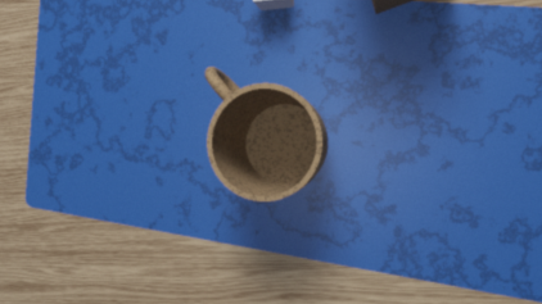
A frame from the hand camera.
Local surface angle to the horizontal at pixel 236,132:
86°
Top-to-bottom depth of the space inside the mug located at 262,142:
8cm
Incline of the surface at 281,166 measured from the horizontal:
0°
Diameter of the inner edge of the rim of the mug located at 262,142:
8cm
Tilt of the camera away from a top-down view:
12°
